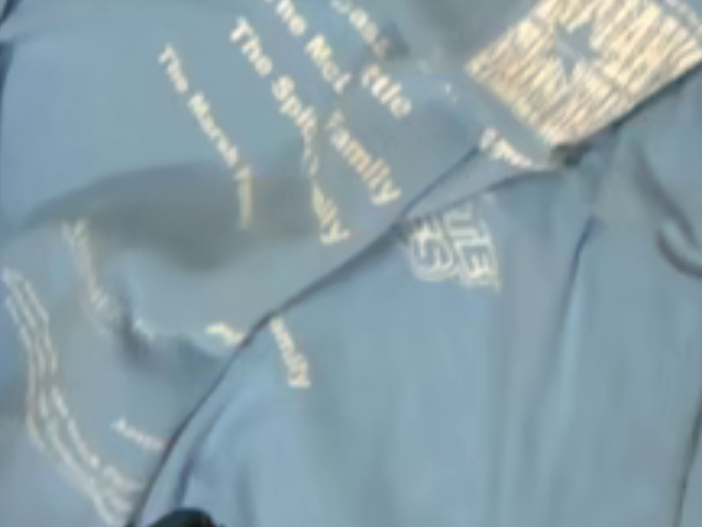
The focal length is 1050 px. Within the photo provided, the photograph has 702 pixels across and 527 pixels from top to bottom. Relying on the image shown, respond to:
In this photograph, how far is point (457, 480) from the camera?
0.366 meters

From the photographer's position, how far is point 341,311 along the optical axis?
0.380 meters

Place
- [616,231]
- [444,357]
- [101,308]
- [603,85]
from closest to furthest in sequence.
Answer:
[603,85] → [616,231] → [444,357] → [101,308]

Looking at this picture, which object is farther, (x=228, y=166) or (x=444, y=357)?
(x=228, y=166)

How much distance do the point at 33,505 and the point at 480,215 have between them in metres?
0.227

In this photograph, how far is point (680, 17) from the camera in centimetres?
27.3

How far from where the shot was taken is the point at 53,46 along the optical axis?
1.401ft

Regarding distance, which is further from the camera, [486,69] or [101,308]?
[101,308]

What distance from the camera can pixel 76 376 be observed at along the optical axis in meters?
0.437

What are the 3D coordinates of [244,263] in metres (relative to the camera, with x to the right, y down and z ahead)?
(-0.037, -0.001, 0.397)

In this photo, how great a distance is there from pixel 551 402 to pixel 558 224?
0.059m

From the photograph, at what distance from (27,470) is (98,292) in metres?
0.081

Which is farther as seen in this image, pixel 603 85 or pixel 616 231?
pixel 616 231

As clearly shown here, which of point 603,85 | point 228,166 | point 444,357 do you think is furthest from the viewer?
point 228,166

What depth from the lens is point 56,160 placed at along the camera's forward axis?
43.4cm

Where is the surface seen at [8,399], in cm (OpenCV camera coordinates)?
(-13.5, 5.4, 46.2)

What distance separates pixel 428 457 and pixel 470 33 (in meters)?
0.148

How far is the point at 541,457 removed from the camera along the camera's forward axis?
1.145 feet

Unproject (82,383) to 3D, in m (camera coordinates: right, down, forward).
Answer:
(-0.101, 0.045, 0.436)

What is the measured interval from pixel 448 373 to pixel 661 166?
104 millimetres

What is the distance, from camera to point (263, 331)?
0.397 meters

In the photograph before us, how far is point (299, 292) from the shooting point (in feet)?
1.271

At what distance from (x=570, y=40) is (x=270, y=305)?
157mm
